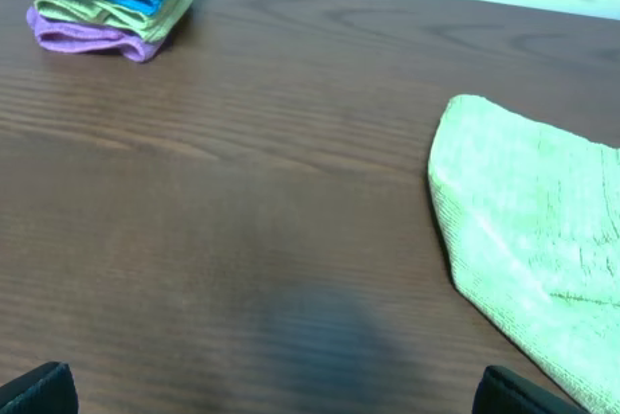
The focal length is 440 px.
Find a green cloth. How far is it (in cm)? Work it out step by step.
Position in the image: (75, 10)
Edge pixels: (45, 17), (182, 15)
Size in the image = √((182 − 45)² + (17 − 15)²) = 137 px
Real size ≈ 11.0 cm
Depth = focal length × real size / size in the image = 440 × 11.0 / 137 = 35.3 cm
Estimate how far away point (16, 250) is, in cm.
24.3
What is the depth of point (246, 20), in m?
0.44
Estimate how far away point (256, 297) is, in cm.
24.0
